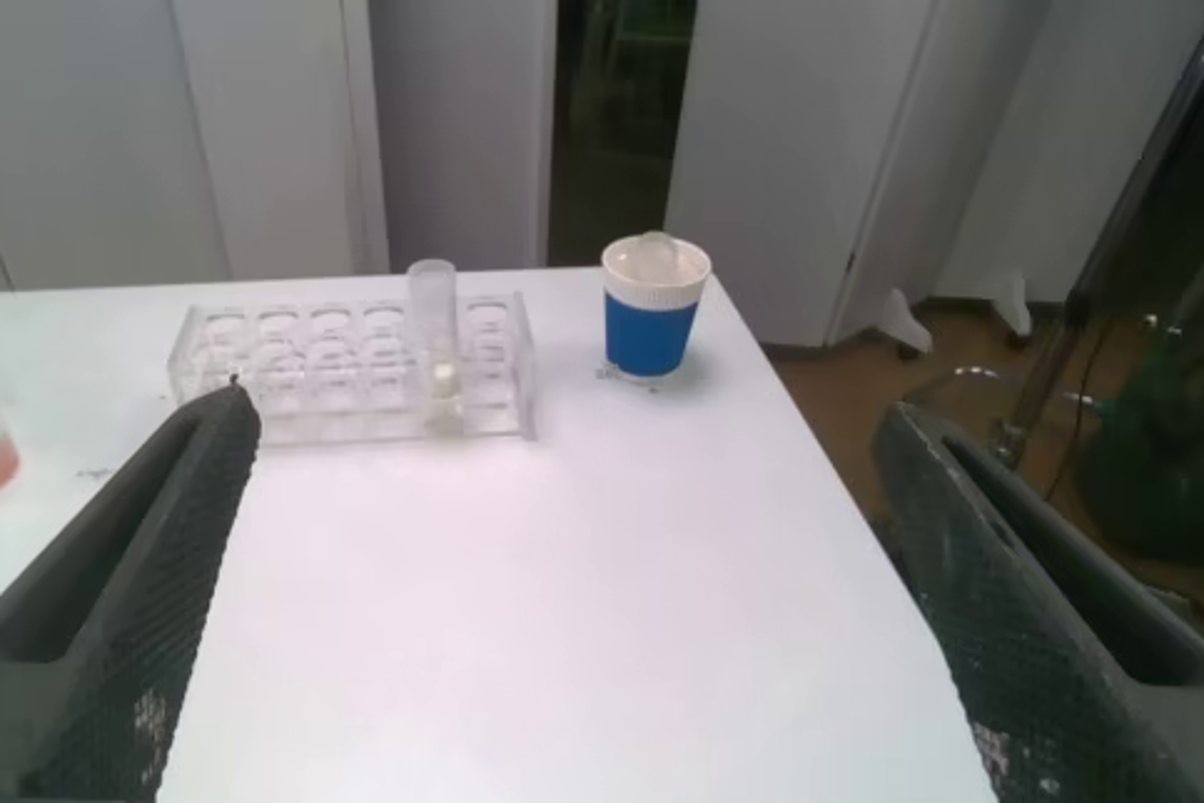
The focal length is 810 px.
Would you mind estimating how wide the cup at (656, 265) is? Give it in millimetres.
Roughly 63 millimetres.
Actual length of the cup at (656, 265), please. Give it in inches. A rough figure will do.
I make the cup at (656, 265) about 4 inches.
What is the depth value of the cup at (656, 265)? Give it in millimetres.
Its depth is about 594 millimetres.
